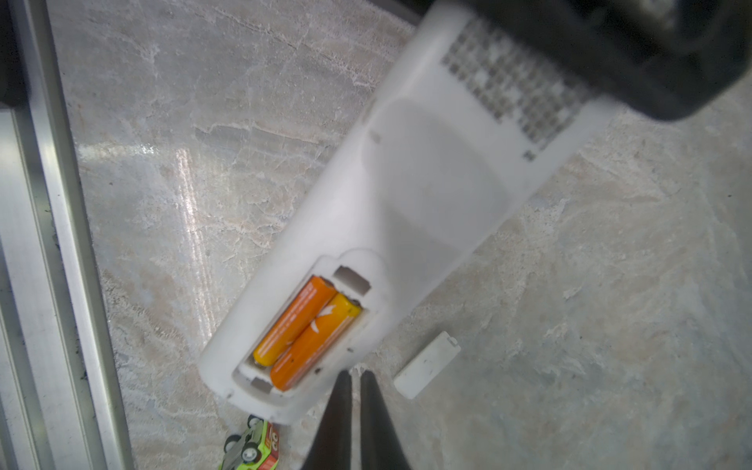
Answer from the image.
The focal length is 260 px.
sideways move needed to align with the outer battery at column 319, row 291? left 1.0 centimeters
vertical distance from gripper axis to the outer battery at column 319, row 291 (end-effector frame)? up 3.7 centimeters
